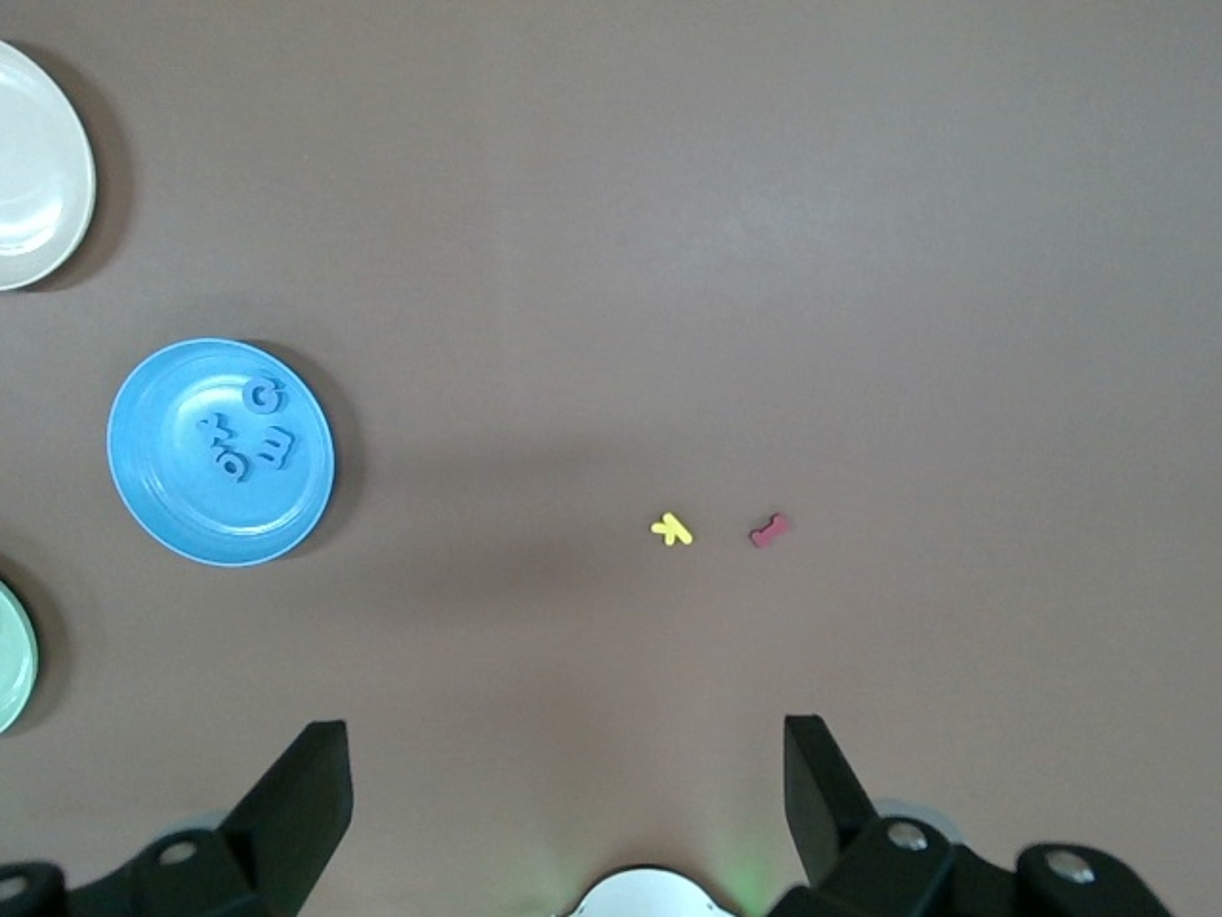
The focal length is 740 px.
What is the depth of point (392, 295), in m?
0.622
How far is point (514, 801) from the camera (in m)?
0.708
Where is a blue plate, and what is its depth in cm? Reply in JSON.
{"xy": [163, 488], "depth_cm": 64.6}
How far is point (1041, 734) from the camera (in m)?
0.676
